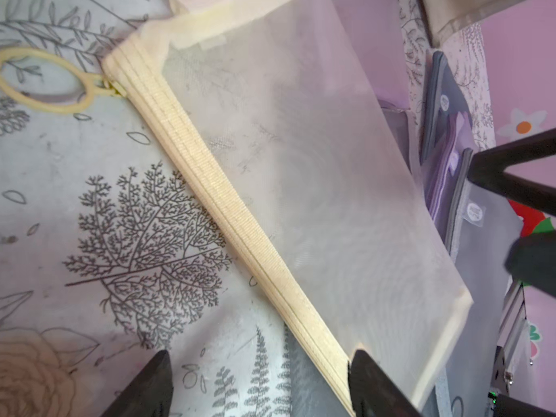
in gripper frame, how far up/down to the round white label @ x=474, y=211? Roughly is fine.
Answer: Down by 3 centimeters.
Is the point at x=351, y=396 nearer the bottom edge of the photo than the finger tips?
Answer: Yes.
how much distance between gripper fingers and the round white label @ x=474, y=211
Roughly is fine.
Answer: 25 centimeters.
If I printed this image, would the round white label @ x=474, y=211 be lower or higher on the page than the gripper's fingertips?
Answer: Higher.
